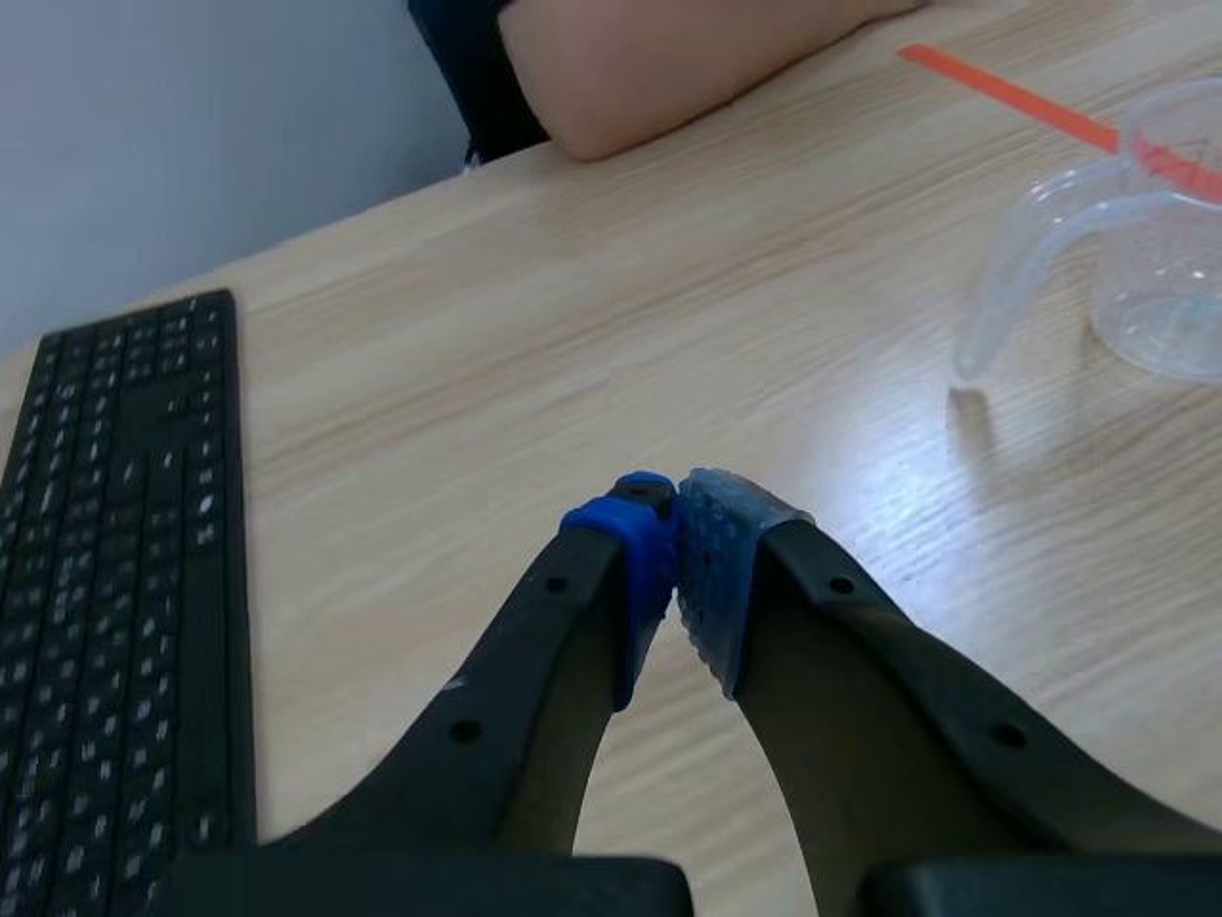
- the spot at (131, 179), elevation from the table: 2.3 cm.
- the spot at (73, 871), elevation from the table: 1.6 cm.
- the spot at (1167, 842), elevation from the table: 18.8 cm.
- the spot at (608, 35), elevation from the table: 6.9 cm.
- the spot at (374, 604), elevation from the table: 0.0 cm.
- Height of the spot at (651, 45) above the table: 5.6 cm.
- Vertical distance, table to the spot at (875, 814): 17.0 cm.
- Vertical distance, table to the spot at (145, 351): 1.6 cm.
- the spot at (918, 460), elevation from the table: 0.0 cm.
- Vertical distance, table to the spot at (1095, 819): 18.8 cm.
